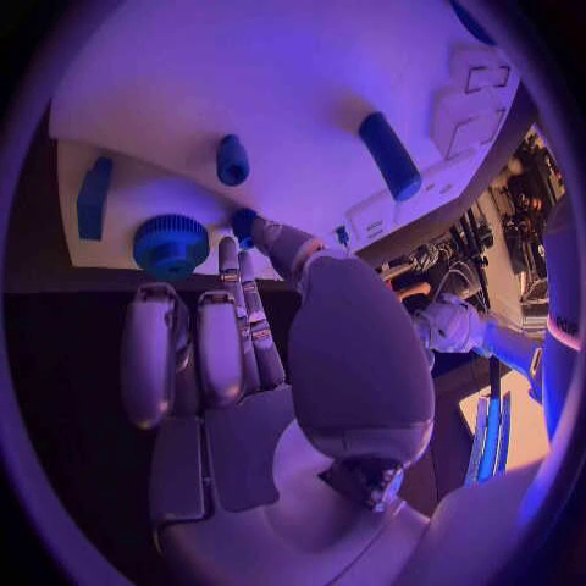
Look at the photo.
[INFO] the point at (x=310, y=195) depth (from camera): 4.7 in
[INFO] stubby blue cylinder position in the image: (x=233, y=160)
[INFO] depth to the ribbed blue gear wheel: 3.7 in
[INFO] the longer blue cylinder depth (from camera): 2.2 in
